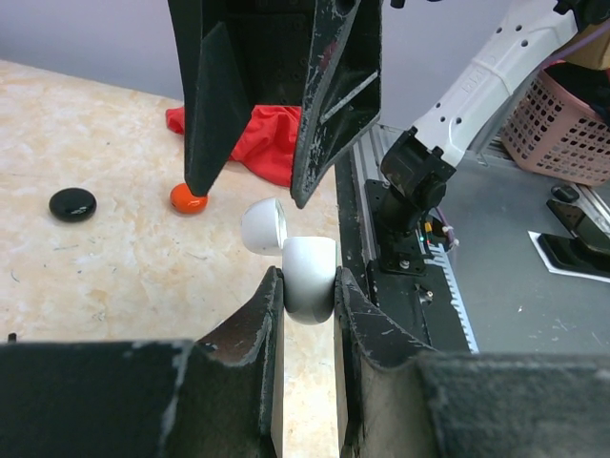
For the point at 192,233 versus the point at 264,176, closer to the camera is the point at 192,233.
For the point at 425,271 versus the point at 14,299, closer to the camera is the point at 14,299.
For the point at 467,286 versus the point at 427,143, closer to the camera is the point at 427,143.
Along the camera's viewing axis, the point at 354,86 is 17.3 cm out.
From the point at 192,233 to the point at 264,176 it is 16.0 cm.
